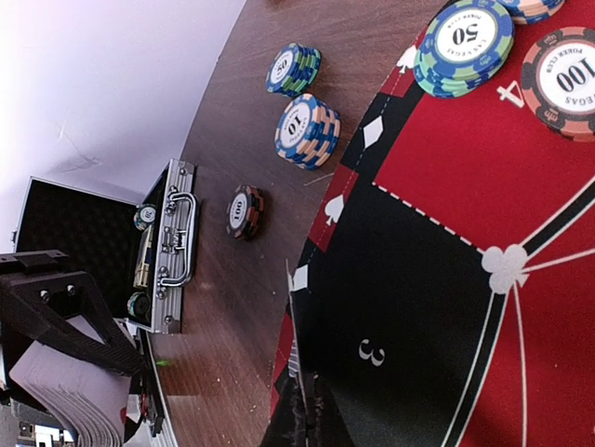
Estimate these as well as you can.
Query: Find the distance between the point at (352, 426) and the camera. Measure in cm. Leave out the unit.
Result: 11.7
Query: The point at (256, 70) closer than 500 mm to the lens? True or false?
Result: True
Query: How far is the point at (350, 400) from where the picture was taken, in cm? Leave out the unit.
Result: 12.2
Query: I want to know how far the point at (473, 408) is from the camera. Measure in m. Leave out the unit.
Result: 0.081
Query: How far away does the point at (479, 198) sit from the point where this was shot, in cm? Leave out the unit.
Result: 9.8
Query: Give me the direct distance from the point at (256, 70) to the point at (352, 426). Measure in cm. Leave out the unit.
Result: 30.4
